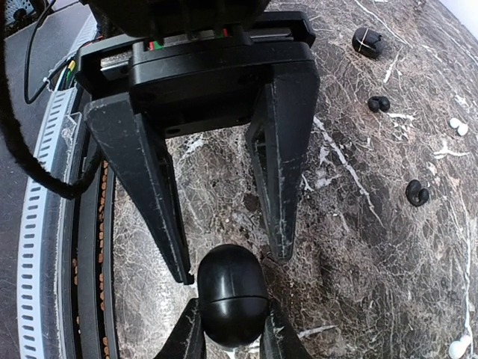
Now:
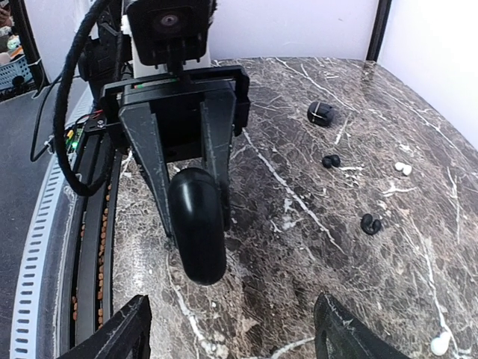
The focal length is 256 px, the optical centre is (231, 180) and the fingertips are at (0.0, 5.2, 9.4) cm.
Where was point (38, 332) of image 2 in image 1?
[41, 299]
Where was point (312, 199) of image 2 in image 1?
[353, 150]
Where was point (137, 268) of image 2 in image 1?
[140, 228]
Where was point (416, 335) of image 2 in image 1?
[438, 333]
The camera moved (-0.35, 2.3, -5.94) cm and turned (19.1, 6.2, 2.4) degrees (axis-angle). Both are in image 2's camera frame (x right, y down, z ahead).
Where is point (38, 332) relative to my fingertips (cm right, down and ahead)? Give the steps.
In image 1: (41, 299)
Lens distortion: large, but it has little effect on this depth
Corrected for the turn = (41, 299) rotated by (-19.1, -6.2, -2.4) degrees = (-63, 465)
Shift in y = 465 - 332 = 133 px
Pixels from centre = 465 - 180 = 285 px
Depth = (focal length * move down - pixels from centre * move ahead) / shift = (256 * 2.3 - 285 * (-5.94)) / 133 = (588.8 - (-1692.9)) / 133 = 2281.7 / 133 = 17.2 cm
Right of the camera ~ -19.2 cm
Down from the camera ~ 15.1 cm
From the fingertips = (right, down, depth) - fingertips = (-19.2, 15.1, 17.2) - (0.0, 5.2, 9.4) = (-19.2, 9.9, 7.8) cm
Would closing now pinch that exact spot? no
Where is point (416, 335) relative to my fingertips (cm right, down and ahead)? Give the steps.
In image 1: (438, 333)
Lens distortion: too large to triangulate
Estimated depth ~ 17.8 cm
Right of the camera ~ 18.6 cm
Down from the camera ~ 15.6 cm
From the fingertips = (right, down, depth) - fingertips = (18.6, 15.6, 17.8) - (0.0, 5.2, 9.4) = (18.6, 10.4, 8.4) cm
Would closing now pinch that exact spot? no
